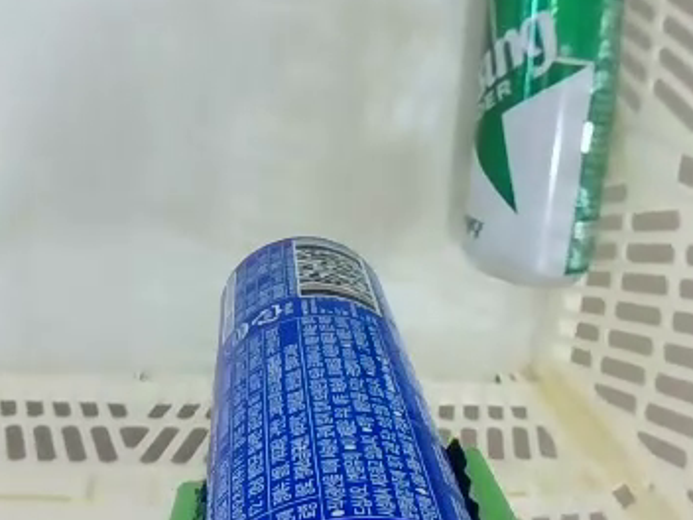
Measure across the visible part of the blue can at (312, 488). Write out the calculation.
True size ~ 4.5 cm
Edges: (205, 495), (457, 480)
Size in the image = sqrt((457 - 205)**2 + (495 - 480)**2) = 252 px
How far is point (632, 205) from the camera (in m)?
0.24
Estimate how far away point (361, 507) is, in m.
0.11
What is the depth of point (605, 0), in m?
0.21
